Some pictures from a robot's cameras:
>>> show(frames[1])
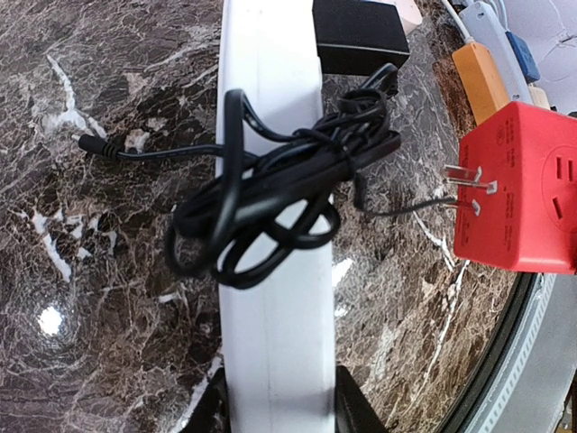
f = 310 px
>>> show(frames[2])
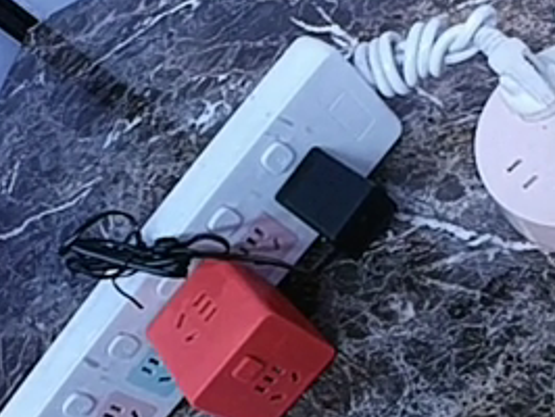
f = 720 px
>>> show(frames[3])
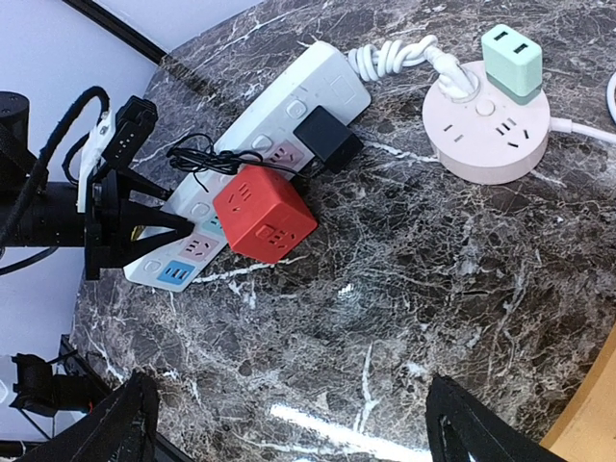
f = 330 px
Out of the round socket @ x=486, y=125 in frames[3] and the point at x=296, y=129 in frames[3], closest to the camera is the round socket @ x=486, y=125 in frames[3].
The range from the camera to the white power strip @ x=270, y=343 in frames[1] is 0.074 metres.
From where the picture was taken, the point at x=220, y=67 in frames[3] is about 0.491 metres away.
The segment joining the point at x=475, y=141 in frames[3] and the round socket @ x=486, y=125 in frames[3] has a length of 0.015 metres.
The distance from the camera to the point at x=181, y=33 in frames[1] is 0.161 metres.
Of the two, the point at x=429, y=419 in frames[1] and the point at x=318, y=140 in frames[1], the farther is the point at x=429, y=419 in frames[1].
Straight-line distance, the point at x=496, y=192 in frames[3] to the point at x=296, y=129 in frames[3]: 0.171 metres.
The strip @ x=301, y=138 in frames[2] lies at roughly 0.358 metres from the camera.
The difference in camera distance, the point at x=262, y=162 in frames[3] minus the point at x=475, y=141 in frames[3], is 0.071 metres.
